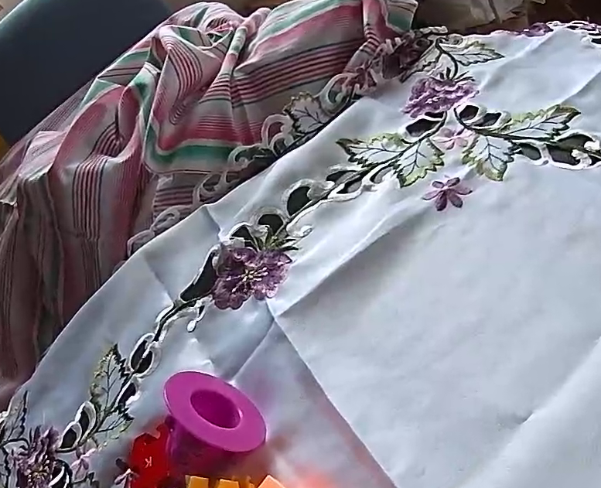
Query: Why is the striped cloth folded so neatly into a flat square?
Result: The striped cloth isn't folded neatly; it's lying in a loose, crumpled heap.
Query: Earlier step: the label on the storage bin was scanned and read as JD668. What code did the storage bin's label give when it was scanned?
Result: JD668
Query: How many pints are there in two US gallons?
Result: There are 16 US pints in two US gallons.
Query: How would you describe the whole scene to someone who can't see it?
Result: A white cloth with a cutwork border of purple flowers and leaves is spread across most of the view, with visible fold creases. A crumpled striped fabric in pink, white and green lies along its upper left side. Near the bottom are a magenta plastic piece with a round, flanged top, a small red piece and some orange-yellow pieces.
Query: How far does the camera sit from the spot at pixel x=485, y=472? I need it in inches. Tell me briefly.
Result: The spot at pixel x=485, y=472 sits about 6.5in away.
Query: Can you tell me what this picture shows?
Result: It shows a white cloth with embroidered purple flowers and green leaves, a rumpled striped fabric beside it, and some brightly coloured plastic objects at the bottom.
